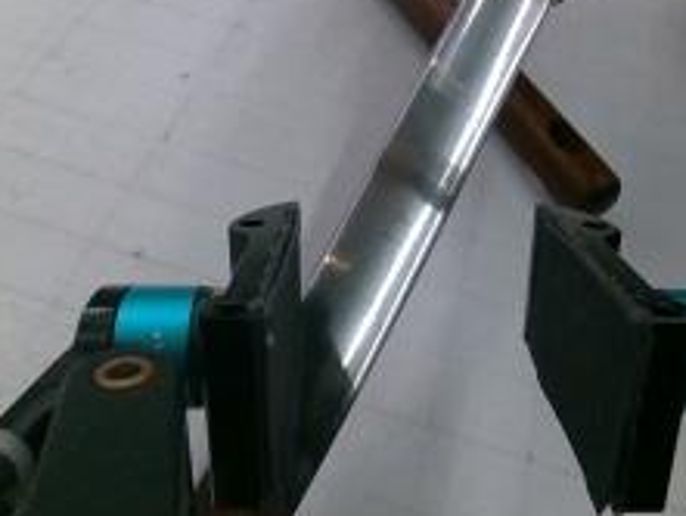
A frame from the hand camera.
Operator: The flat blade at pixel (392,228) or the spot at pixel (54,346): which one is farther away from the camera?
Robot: the spot at pixel (54,346)
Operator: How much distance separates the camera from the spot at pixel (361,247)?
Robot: 10.2 cm
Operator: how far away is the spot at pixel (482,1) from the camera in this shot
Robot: 13.2 cm
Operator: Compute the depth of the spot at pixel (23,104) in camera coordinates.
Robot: 20.0 cm
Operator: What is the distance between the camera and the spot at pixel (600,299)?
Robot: 8.1 cm
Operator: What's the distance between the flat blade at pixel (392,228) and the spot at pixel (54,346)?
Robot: 9.8 cm
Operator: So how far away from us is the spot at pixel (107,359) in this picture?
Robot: 7.2 cm
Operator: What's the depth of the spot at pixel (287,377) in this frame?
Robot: 8.6 cm
